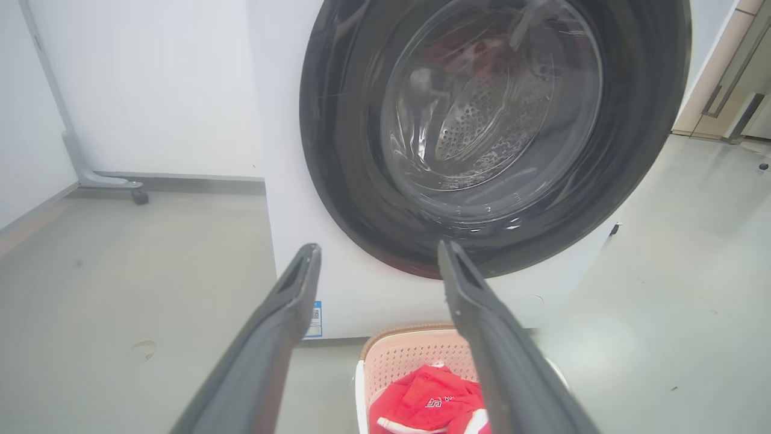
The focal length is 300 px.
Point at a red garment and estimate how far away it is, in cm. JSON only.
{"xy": [432, 402], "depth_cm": 49.4}
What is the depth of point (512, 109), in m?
0.422
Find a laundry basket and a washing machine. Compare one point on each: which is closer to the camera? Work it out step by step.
Laundry basket: at (402, 348), depth ≈ 53.5 cm
Washing machine: at (467, 116), depth ≈ 42.3 cm
Compare the depths: 42.3 < 53.5
Answer: washing machine
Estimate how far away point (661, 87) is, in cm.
35.3
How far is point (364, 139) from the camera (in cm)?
37.7
